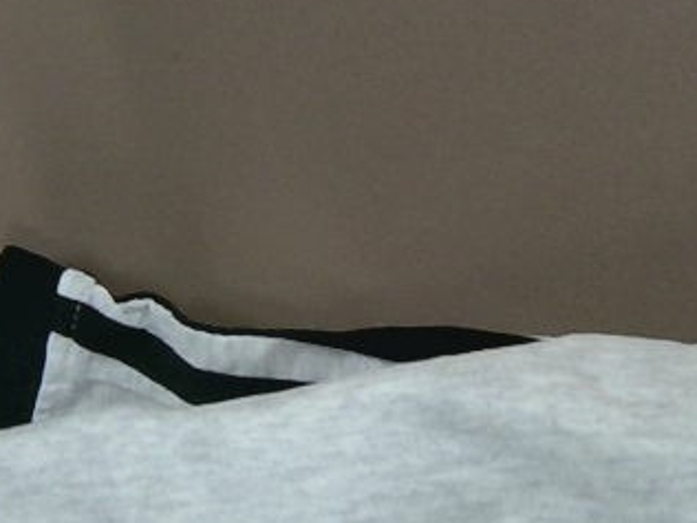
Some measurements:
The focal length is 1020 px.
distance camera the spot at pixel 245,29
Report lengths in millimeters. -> Its depth is about 268 millimeters.
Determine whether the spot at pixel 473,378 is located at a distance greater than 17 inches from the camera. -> nope
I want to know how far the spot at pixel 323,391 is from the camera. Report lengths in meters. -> Its depth is about 0.247 meters.
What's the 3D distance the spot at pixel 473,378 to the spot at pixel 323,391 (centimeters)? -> Roughly 3.9 centimeters.
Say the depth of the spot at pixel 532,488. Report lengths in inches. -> Around 8.8 inches.
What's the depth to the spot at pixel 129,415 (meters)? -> Approximately 0.263 meters.
